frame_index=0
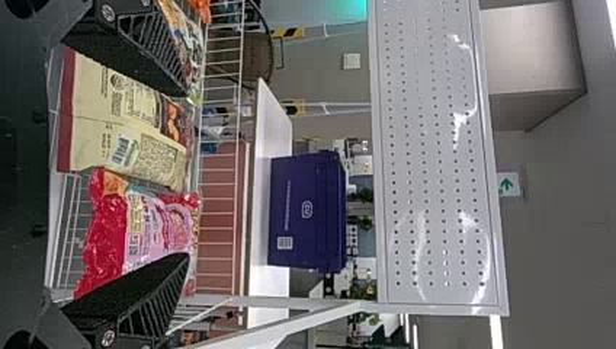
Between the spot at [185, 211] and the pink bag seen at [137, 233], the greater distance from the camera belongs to the spot at [185, 211].
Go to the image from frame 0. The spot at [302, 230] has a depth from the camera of 137.2 centimetres.
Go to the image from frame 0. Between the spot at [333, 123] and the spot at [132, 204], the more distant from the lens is the spot at [333, 123].
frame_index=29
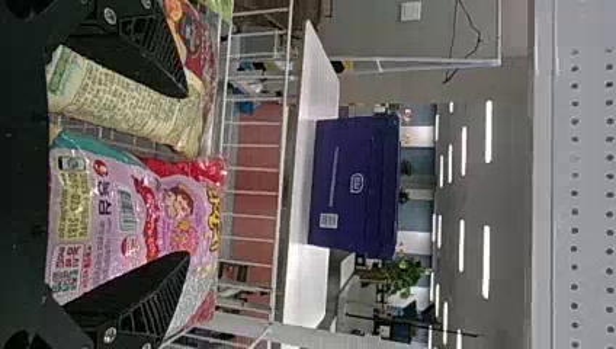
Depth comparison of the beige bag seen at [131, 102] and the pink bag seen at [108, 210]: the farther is the beige bag.
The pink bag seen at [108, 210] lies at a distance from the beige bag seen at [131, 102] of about 7.9 centimetres.
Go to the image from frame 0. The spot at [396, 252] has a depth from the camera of 50.9 centimetres.
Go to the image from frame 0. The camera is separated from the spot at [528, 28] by 215.9 centimetres.
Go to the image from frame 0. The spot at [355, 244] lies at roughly 882.4 centimetres from the camera.
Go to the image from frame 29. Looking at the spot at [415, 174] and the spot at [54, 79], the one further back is the spot at [415, 174].
